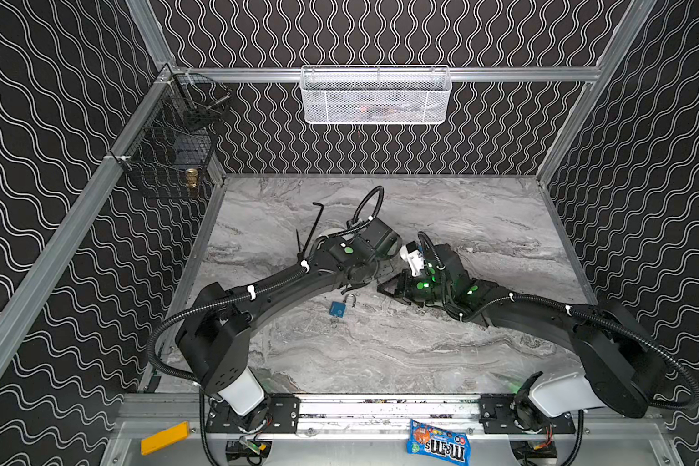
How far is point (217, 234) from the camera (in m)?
1.068
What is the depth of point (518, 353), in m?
0.845
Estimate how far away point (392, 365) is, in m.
0.829
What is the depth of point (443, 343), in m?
0.858
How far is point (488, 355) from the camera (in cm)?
84.5
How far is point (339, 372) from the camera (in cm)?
81.8
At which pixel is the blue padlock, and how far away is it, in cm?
(336, 308), 90.8 cm
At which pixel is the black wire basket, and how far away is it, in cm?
(172, 154), 93.1 cm
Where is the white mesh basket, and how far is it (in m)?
(417, 99), 0.959 m
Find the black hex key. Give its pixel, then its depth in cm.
(316, 220), 110.1 cm
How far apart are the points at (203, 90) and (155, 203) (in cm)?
36.2
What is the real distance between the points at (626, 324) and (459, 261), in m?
0.270
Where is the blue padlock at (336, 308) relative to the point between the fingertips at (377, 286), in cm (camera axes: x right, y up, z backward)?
-10.5, -7.7, -8.3
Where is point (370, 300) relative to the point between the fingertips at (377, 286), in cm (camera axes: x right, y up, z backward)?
-1.5, -6.0, -10.3
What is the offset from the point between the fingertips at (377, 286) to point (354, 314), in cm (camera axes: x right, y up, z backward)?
-5.9, -9.3, -8.3
